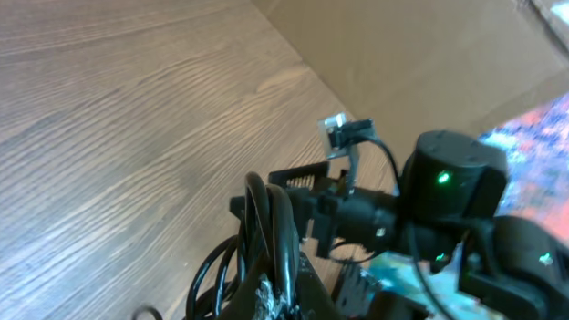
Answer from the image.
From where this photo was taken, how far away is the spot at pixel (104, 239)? 35.8 centimeters.
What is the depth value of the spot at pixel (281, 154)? 60.8 centimeters.
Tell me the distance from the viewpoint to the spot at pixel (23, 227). 31.9 centimeters.
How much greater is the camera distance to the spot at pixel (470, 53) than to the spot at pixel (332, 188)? 35.7 centimeters.
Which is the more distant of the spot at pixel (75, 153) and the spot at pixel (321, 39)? The spot at pixel (321, 39).
